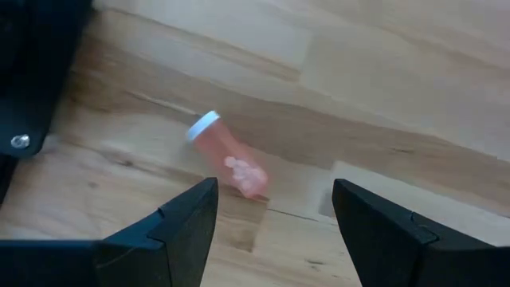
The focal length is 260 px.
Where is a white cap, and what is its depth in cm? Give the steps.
Position in the image: (209, 118)
Edges: (187, 137), (216, 112)
Size in pixels = sqrt((216 - 187)^2 + (137 - 112)^2) = 38 px
True size ≈ 2.9 cm
Depth = focal length * true size / size in pixels = 260 * 2.9 / 38 = 19.8 cm
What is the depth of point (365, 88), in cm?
20.7
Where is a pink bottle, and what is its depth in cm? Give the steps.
Position in the image: (241, 172)
Edges: (198, 121), (260, 193)
Size in pixels = sqrt((260 - 198)^2 + (193 - 121)^2) = 95 px
True size ≈ 7.3 cm
Depth = focal length * true size / size in pixels = 260 * 7.3 / 95 = 20.0 cm
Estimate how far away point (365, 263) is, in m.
0.08
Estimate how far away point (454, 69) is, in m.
0.21
